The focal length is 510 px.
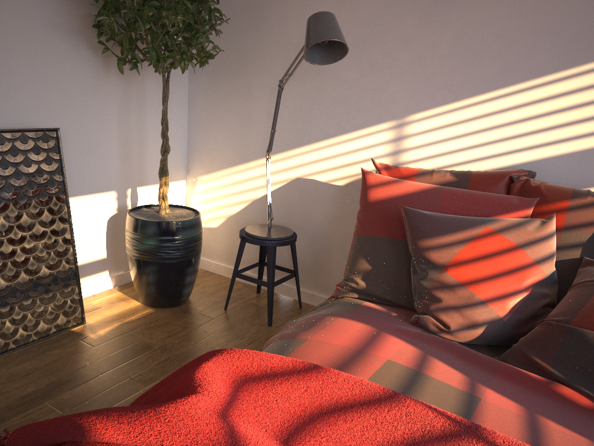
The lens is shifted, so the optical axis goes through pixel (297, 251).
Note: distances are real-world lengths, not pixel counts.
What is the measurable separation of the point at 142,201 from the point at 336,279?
1.34 metres

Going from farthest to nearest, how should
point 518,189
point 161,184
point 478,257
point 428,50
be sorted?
1. point 161,184
2. point 428,50
3. point 518,189
4. point 478,257

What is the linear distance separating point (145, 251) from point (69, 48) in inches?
43.8

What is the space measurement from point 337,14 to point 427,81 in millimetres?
627

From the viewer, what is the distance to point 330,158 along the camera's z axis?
2.96 m

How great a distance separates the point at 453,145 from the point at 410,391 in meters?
1.57

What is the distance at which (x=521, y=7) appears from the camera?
7.50 ft

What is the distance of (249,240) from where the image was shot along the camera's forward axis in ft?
9.32

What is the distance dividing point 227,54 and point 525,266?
87.7 inches

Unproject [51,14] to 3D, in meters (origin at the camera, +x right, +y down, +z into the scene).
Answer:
(-1.21, -1.16, 2.52)

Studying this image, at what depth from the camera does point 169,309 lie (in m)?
3.01

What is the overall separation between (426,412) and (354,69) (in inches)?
82.2

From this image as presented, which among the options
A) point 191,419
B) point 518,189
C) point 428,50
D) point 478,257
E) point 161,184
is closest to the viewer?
point 191,419

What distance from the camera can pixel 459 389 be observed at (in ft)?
4.68

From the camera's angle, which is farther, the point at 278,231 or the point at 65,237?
the point at 278,231

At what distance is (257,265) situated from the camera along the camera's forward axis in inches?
126

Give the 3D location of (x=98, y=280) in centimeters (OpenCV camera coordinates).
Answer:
(-121, 18, 313)

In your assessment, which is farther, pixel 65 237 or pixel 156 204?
pixel 156 204

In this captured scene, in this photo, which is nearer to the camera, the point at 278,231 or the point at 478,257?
the point at 478,257

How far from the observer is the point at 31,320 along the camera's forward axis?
2510 millimetres

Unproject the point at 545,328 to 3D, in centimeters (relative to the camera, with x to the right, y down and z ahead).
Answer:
(79, 25, 164)

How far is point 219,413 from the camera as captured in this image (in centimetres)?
116

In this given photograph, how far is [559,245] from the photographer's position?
2.02 meters
